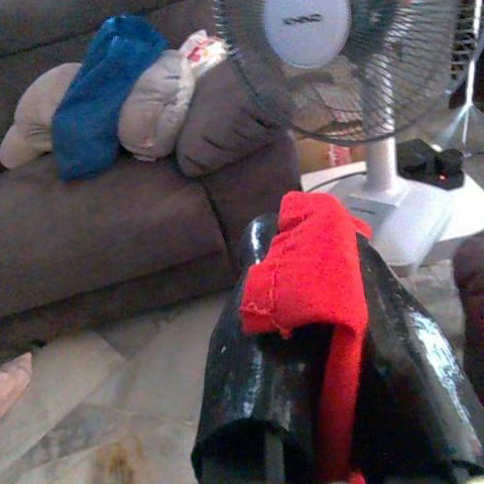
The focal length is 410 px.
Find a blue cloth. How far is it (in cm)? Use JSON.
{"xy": [126, 45], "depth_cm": 85.4}
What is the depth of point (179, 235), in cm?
92.6
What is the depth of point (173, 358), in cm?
102.9
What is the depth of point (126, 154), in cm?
99.0
